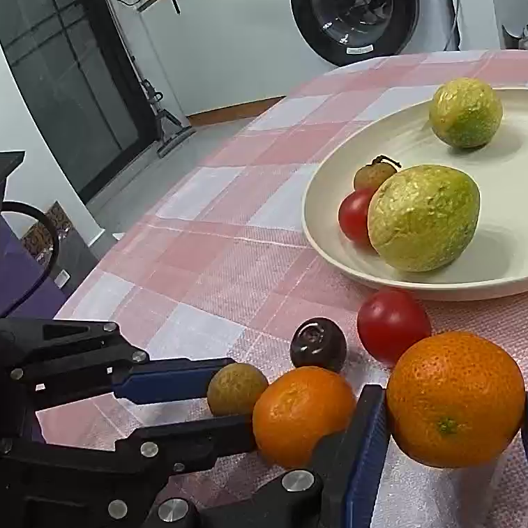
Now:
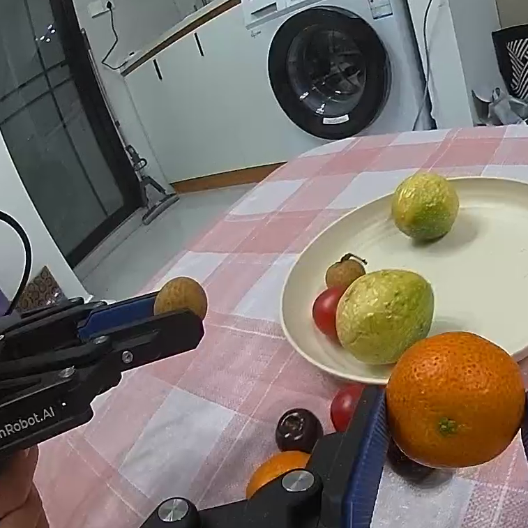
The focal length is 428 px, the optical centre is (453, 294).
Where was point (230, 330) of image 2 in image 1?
[244, 242]
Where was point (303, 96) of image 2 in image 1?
[326, 26]
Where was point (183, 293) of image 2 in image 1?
moved
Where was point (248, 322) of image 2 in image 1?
[265, 232]
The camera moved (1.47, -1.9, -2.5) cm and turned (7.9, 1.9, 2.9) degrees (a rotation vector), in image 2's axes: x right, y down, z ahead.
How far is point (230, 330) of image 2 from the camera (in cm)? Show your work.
Match in image 1: (244, 242)
Lens distortion: too large to triangulate
Depth by eye ≈ 29.1 cm
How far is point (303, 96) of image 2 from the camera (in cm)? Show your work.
Match in image 1: (326, 26)
Lens distortion: too large to triangulate
Depth by eye ≈ 125.7 cm
